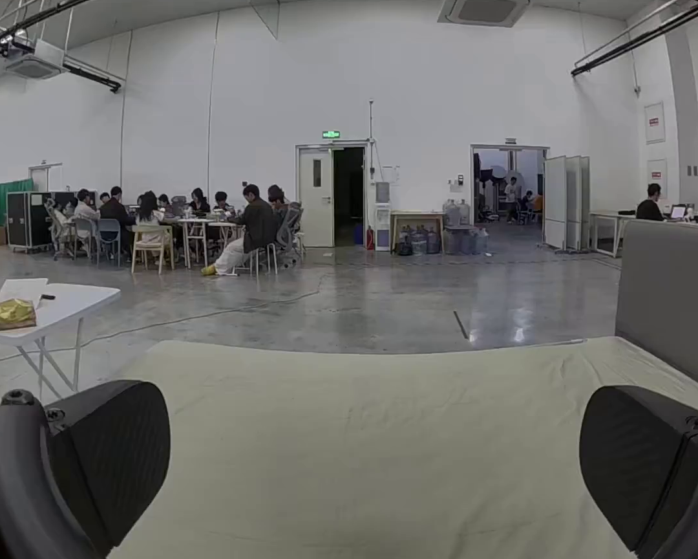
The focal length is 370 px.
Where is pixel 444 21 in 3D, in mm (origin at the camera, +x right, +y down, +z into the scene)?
(1145, -3137, 3615)

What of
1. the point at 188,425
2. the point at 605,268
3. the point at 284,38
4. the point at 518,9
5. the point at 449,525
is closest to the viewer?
the point at 449,525

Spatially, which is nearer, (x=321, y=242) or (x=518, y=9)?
(x=518, y=9)

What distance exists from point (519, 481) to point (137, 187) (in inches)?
354.16

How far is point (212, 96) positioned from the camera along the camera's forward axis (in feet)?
22.680

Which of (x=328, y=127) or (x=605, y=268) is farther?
(x=328, y=127)

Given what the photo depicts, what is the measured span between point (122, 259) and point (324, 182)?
13.554 feet

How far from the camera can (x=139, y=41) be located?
6.681m

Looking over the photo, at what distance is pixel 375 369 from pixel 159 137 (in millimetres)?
8119

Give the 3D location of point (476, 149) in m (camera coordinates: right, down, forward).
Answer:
(2.591, -2.595, 6.787)

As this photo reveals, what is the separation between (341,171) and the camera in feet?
24.463

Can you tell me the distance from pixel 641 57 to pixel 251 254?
30.100ft

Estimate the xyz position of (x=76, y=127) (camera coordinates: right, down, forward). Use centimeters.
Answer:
(-720.1, -349.3, 730.3)

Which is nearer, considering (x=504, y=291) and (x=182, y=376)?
(x=182, y=376)

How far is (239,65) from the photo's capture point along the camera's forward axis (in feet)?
22.026

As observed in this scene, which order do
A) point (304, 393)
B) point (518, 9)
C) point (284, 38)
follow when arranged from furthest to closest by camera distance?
1. point (284, 38)
2. point (518, 9)
3. point (304, 393)

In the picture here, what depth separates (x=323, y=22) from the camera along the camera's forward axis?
636.2 cm

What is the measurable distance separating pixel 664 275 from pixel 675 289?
75 millimetres

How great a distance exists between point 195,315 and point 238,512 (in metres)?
3.019

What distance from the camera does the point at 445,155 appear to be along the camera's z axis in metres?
6.856

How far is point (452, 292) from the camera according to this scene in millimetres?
4093

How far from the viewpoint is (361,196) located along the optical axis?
7512 mm

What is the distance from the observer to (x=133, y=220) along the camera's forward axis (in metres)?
5.153
